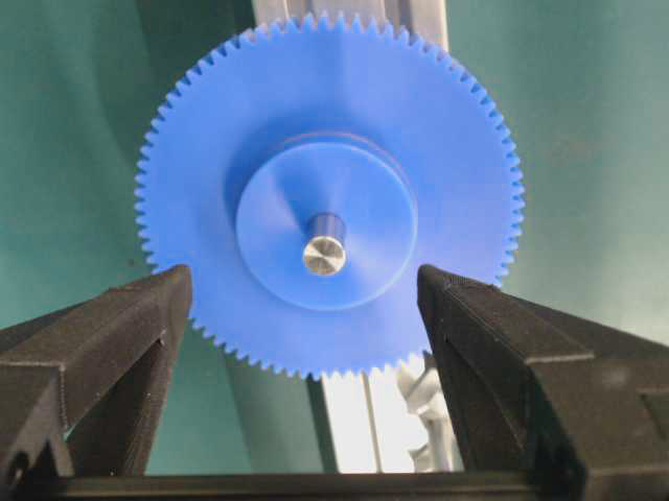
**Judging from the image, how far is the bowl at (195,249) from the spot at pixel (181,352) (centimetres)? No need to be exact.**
bowl not found

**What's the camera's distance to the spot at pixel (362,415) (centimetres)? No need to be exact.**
28

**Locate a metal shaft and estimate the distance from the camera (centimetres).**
(325,254), 16 centimeters

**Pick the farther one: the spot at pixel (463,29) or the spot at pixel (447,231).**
spot at pixel (463,29)

